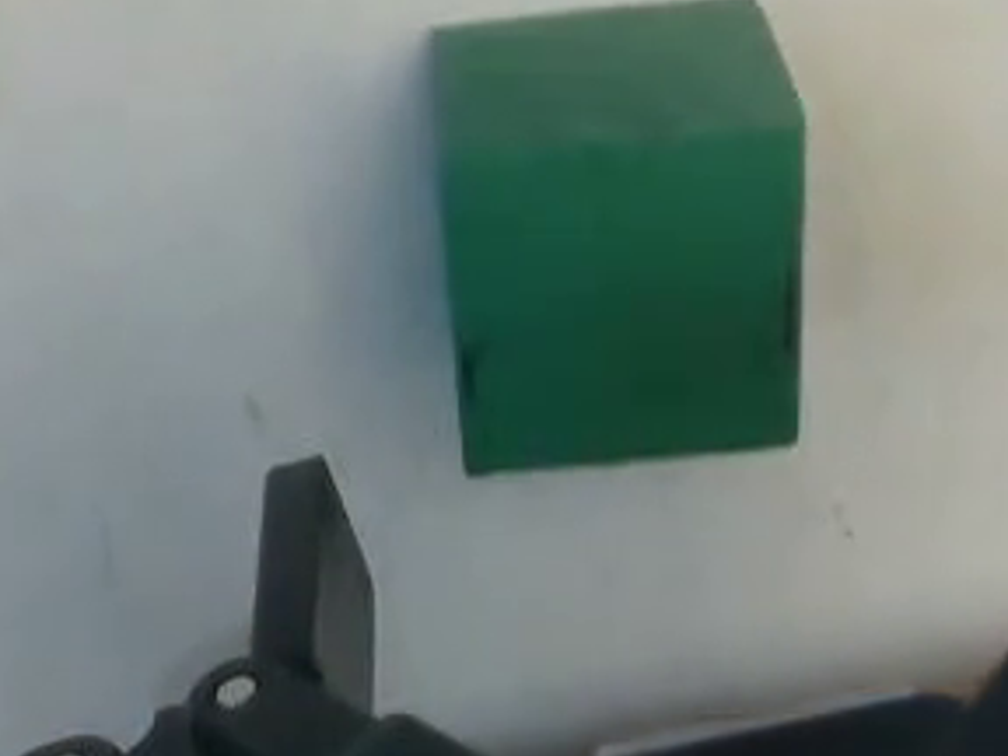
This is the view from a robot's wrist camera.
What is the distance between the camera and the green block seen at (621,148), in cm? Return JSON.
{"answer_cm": 28.1}
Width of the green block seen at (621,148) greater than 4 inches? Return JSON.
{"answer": false}
